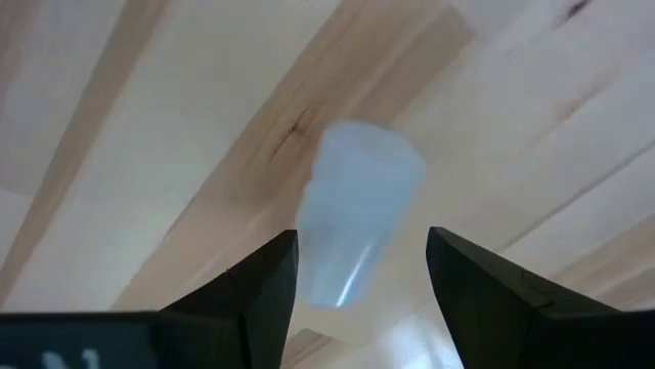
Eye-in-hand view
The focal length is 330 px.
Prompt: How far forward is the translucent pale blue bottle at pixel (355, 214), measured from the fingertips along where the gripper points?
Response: 0.9 inches

